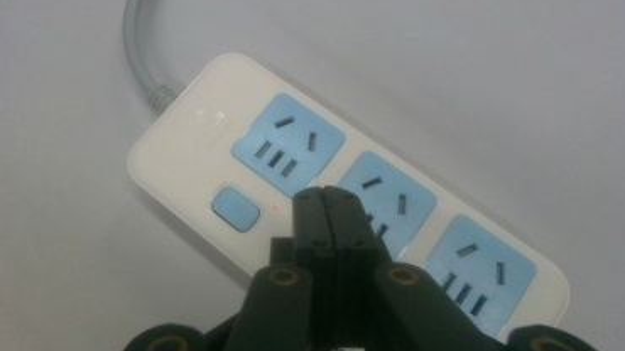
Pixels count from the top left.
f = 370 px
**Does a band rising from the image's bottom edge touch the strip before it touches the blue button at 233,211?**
No

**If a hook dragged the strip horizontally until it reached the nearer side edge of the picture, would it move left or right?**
Left

